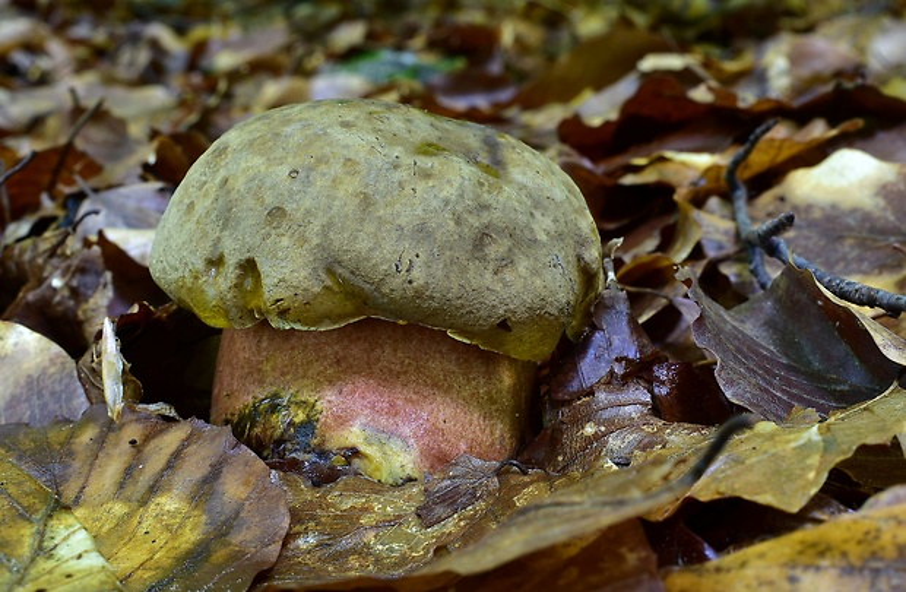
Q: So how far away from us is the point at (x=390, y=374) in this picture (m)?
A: 0.292 m.
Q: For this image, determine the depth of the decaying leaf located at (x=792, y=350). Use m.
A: 0.305 m.
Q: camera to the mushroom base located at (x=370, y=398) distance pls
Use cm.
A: 29.0 cm.
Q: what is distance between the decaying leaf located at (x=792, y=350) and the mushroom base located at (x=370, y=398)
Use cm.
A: 10.7 cm.
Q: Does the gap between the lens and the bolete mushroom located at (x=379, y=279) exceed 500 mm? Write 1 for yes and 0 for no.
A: 0
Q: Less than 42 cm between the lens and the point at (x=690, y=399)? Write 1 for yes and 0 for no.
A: 1
